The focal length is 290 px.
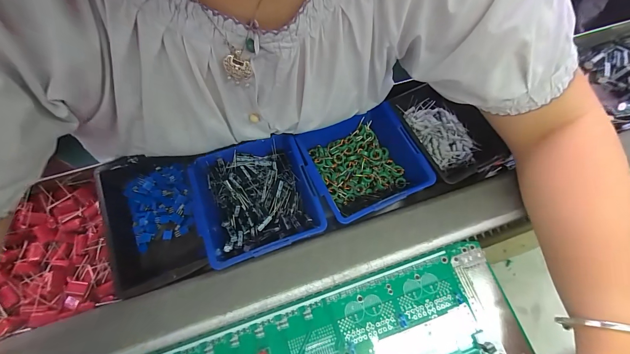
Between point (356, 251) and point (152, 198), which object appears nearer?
point (356, 251)

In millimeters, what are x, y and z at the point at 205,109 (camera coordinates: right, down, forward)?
(-93, -57, 247)

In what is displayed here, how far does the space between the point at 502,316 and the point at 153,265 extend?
0.36m

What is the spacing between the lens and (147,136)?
26.3 centimetres

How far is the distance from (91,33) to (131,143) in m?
0.12

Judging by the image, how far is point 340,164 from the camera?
0.36m

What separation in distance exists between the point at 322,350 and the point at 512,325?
7.18 inches

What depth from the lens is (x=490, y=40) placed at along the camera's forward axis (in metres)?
0.21

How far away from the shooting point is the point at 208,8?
7.54 inches

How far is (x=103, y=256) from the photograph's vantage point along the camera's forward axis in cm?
31.2

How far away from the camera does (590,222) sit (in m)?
0.23

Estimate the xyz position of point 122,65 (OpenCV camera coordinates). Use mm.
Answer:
(-130, -75, 197)

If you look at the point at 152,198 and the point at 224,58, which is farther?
the point at 152,198

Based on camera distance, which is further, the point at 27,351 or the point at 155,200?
the point at 155,200

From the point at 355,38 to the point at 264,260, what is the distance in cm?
21.0

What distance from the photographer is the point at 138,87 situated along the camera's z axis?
8.45 inches

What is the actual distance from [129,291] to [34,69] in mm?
196

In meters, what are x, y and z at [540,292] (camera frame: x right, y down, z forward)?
(0.303, 0.155, 0.391)

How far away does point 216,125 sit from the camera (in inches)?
10.48

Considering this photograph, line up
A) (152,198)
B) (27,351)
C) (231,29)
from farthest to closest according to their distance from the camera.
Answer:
(152,198) → (27,351) → (231,29)

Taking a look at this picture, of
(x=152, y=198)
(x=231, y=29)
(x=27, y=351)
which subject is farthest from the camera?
(x=152, y=198)

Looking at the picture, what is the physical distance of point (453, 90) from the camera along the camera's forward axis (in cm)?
27.0

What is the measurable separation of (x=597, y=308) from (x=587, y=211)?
7.5 centimetres
